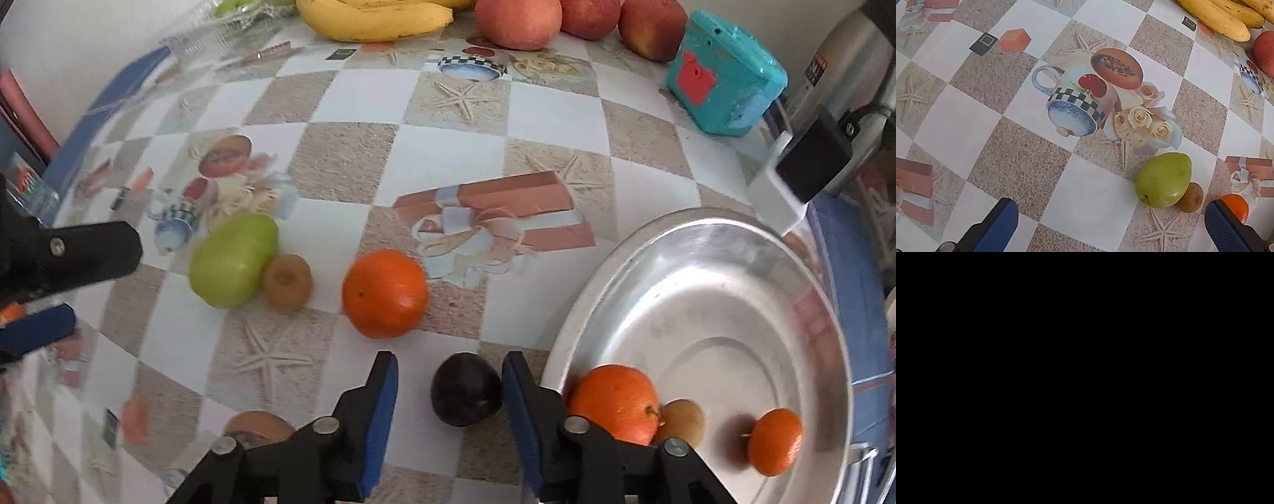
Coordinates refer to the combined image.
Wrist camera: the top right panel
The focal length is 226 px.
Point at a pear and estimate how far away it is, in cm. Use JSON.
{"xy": [1163, 180], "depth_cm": 15.7}
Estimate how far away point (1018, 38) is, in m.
0.192
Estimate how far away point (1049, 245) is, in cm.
15.4
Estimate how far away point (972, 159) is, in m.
0.155
